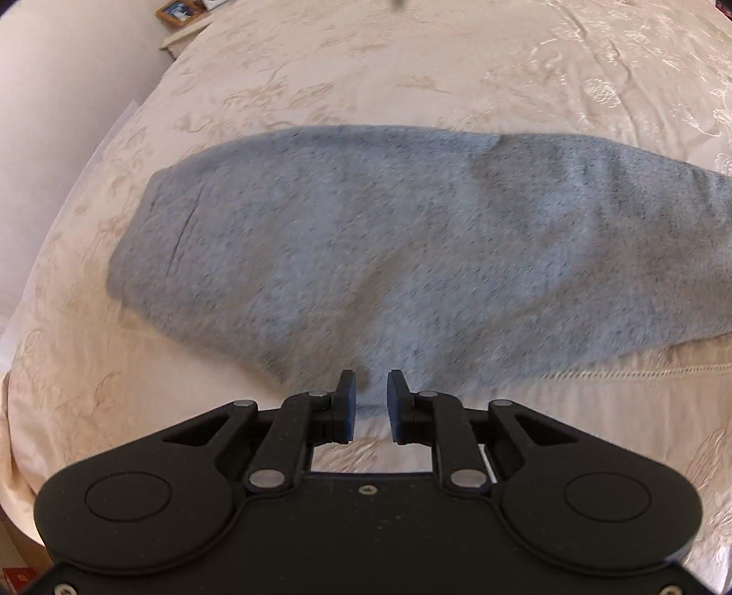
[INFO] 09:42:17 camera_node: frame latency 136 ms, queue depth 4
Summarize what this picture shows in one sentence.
A black two-fingered gripper is held above a grey-blue piece of clothing, apparently pants, spread out on a cream patterned bedspread.

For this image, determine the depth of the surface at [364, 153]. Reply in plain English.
The surface at [364, 153] is at a depth of 27.4 cm.

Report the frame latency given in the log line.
136 ms

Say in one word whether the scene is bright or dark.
Bright

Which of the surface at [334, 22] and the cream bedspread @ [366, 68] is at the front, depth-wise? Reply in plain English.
Between the surface at [334, 22] and the cream bedspread @ [366, 68], the lens is nearest to the cream bedspread @ [366, 68].

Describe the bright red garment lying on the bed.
The garment on the bed is grey-blue, not bright red.

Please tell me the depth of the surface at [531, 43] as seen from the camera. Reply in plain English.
The depth of the surface at [531, 43] is 31.3 cm.

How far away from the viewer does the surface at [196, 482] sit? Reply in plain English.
The z-distance from the camera to the surface at [196, 482] is 5.4 cm.

